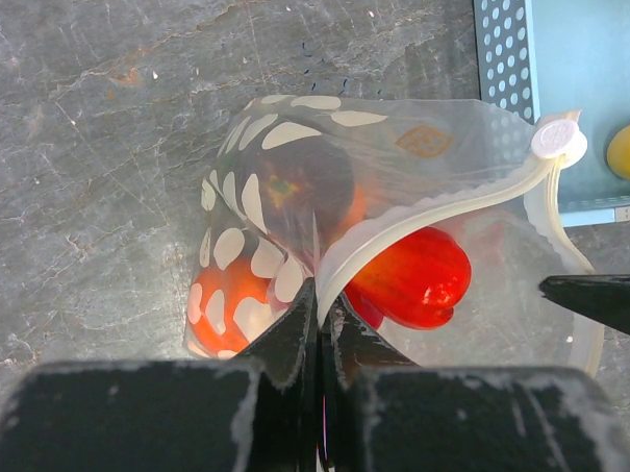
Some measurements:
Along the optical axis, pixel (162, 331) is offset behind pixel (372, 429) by 0.307 m.
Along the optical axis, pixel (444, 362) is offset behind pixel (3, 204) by 0.064 m.
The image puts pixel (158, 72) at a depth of 0.326 m.
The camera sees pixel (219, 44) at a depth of 0.332 m.
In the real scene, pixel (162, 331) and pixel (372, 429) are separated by 0.339 m, point to point.
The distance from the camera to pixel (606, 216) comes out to 0.301 m.
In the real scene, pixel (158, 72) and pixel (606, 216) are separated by 0.368 m, point to point.
